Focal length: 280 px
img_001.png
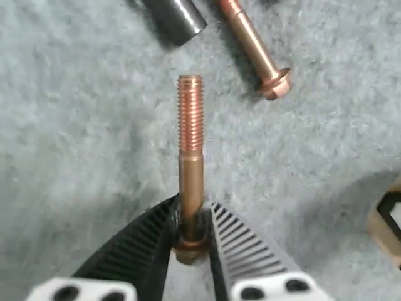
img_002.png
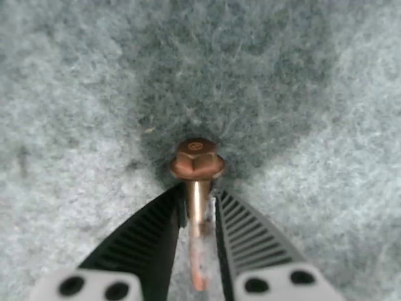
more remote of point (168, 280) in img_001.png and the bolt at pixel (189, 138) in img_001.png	Point (168, 280) in img_001.png
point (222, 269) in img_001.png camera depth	8.0 cm
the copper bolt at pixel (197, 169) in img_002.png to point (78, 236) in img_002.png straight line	5.9 cm
